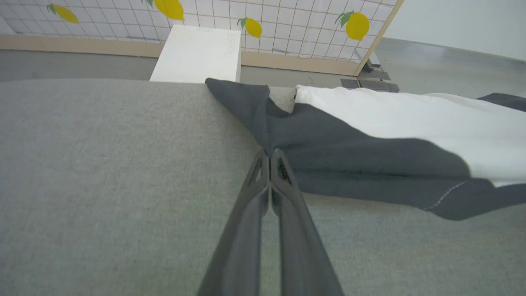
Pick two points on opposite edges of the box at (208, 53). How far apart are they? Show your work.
True size ≈ 22.4 cm
Edges: (161, 52), (241, 55)
Size in the image = √((241 − 161)² + (55 − 52)²) = 80 px
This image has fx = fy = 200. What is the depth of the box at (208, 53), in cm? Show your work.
Distance from the camera = focal length × true size ÷ size in the image = 200 × 22.4 ÷ 80 = 56.0 cm
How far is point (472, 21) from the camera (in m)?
0.756
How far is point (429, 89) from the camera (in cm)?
81.9
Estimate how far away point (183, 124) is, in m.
0.209
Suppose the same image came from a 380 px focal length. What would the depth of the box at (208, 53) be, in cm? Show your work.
Distance from the camera = focal length × true size ÷ size in the image = 380 × 22.4 ÷ 80 = 106.4 cm
